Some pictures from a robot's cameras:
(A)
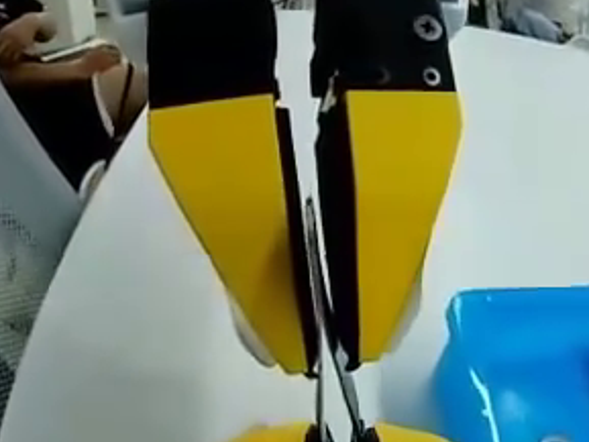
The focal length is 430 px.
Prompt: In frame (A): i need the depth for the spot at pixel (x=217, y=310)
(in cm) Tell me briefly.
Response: Close to 22.8 cm.

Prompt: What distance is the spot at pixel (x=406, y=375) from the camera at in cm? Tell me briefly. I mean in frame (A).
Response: About 19.8 cm from the camera.

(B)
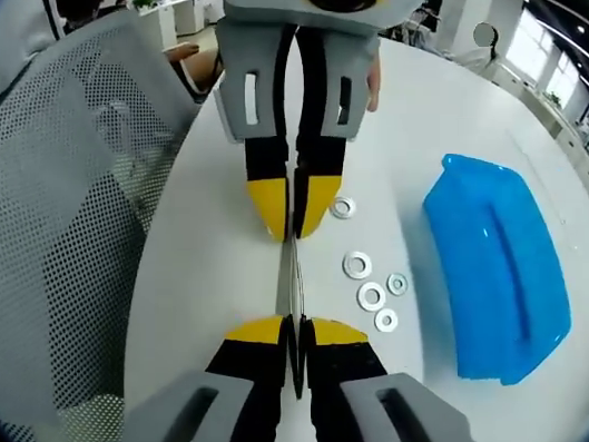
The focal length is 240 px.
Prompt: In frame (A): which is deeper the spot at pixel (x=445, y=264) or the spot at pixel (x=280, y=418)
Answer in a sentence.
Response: The spot at pixel (x=445, y=264) is deeper.

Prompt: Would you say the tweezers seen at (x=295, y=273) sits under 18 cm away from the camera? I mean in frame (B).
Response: yes

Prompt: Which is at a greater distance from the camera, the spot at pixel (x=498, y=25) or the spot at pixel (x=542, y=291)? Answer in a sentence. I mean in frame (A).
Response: The spot at pixel (x=498, y=25) is the more distant one.

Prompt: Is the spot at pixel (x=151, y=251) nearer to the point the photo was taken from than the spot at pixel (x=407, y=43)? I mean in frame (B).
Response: yes

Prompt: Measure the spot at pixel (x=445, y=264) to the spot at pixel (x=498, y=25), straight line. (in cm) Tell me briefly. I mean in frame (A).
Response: approx 222.1 cm

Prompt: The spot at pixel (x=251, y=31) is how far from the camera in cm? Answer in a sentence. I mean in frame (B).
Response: The spot at pixel (x=251, y=31) sits about 7.9 cm away.

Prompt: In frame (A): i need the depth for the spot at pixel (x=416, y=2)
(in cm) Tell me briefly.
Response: About 7.0 cm from the camera.

